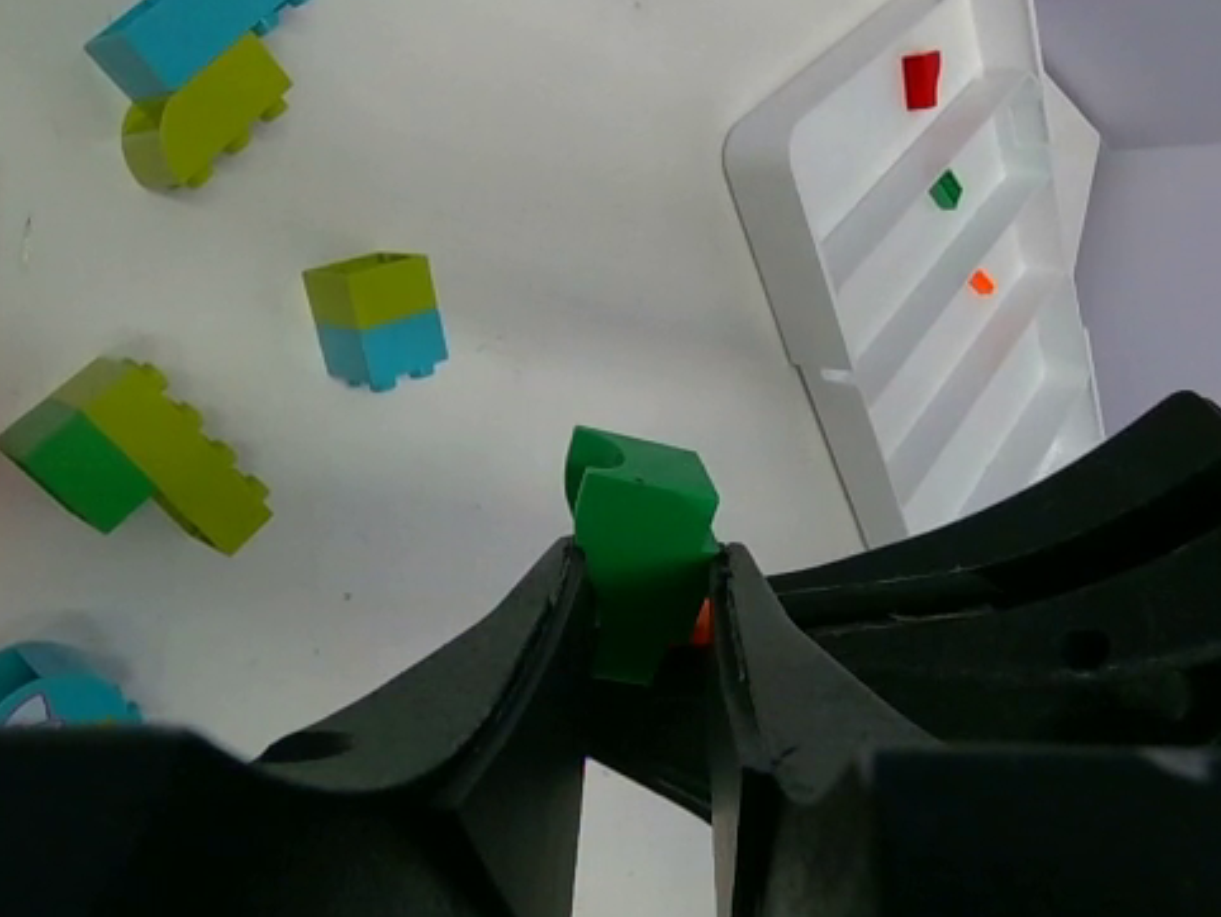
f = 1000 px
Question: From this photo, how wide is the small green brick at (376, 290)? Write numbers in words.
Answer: twenty-five millimetres

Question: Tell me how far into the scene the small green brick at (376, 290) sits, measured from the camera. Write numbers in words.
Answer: three hundred thirty-one millimetres

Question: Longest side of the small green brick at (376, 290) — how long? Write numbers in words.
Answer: forty-two millimetres

